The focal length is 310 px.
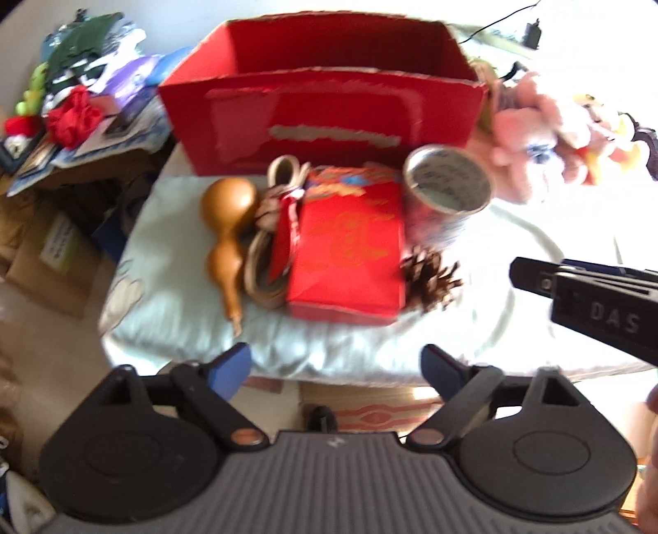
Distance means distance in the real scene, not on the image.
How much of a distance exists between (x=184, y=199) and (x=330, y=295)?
0.218m

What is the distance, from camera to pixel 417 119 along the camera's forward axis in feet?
0.761

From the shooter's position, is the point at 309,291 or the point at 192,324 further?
the point at 192,324

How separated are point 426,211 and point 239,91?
7.20 inches

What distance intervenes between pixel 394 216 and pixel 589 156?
1.018 feet

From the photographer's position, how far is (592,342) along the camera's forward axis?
225mm

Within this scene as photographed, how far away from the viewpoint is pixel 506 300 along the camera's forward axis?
250 millimetres

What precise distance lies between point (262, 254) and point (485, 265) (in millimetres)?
201

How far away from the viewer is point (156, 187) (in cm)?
31.9

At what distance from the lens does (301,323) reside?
0.241 metres

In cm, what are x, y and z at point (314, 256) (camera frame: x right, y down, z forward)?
(-1.8, -1.2, 22.2)

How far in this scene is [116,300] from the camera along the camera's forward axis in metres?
0.254

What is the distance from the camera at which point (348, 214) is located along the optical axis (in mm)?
238

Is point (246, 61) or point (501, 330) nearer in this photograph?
point (501, 330)

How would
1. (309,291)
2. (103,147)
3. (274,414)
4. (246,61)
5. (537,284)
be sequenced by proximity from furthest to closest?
(274,414) > (103,147) > (246,61) > (309,291) > (537,284)

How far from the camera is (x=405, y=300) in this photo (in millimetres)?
223

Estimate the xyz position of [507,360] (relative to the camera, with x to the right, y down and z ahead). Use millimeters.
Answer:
(143, 74, 225)

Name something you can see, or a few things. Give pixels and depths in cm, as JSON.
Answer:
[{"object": "pine cone", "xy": [430, 277], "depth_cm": 20.9}, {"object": "brown gourd", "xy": [224, 229], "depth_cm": 24.6}, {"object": "small red gift box", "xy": [350, 255], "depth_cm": 22.2}, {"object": "big open red cardboard box", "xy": [321, 119], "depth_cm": 24.2}]
